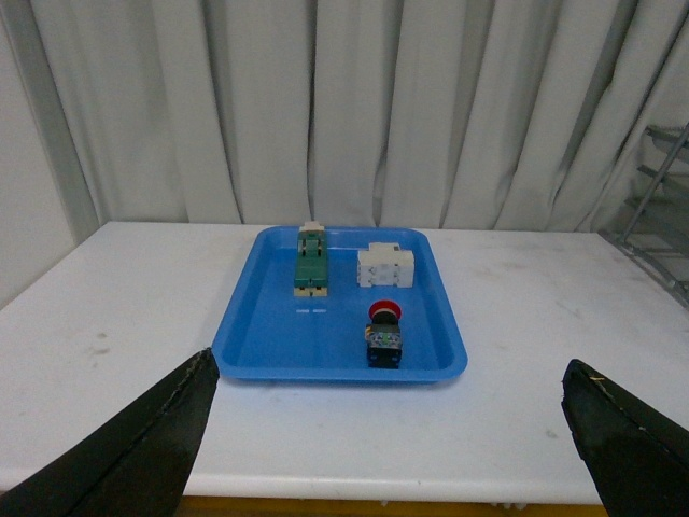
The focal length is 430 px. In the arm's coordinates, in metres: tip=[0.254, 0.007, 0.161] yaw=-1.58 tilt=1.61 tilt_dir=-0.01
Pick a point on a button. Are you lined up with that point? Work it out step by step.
Button: at (384, 335)
Going straight down, the gripper lands: below the picture
Offset right in the picture ≈ 0.040 m
Offset up in the picture ≈ 0.293 m
Picture right, in the arm's axes = (cos(yaw), sin(yaw)) = (cos(-1.58), sin(-1.58)) = (-0.009, -1.000)
Picture up, in the arm's axes = (-sin(yaw), cos(yaw)) = (1.000, -0.009)
Move = offset right × picture right + offset up × picture up = 0.040 × (-0.009, -1.000) + 0.293 × (1.000, -0.009) = (0.293, -0.043) m
New position = tip + move = (0.254, 0.007) + (0.293, -0.043) = (0.547, -0.036) m
Distance to move = √(0.293² + (-0.043)²) = 0.296 m
Lined up (within 0.02 m)? 0.296 ≥ 0.02, so no
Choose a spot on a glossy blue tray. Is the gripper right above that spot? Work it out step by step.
Glossy blue tray: at (253, 335)
Going straight down, the gripper lands: below the picture
Offset right in the picture ≈ -0.110 m
Offset up in the picture ≈ 0.332 m
Picture right, in the arm's axes = (cos(yaw), sin(yaw)) = (cos(-1.58), sin(-1.58)) = (-0.009, -1.000)
Picture up, in the arm's axes = (-sin(yaw), cos(yaw)) = (1.000, -0.009)
Move = offset right × picture right + offset up × picture up = -0.110 × (-0.009, -1.000) + 0.332 × (1.000, -0.009) = (0.333, 0.107) m
New position = tip + move = (0.254, 0.007) + (0.333, 0.107) = (0.587, 0.114) m
Distance to move = √(0.333² + 0.107²) = 0.350 m
Lined up (within 0.02 m)? 0.350 ≥ 0.02, so no
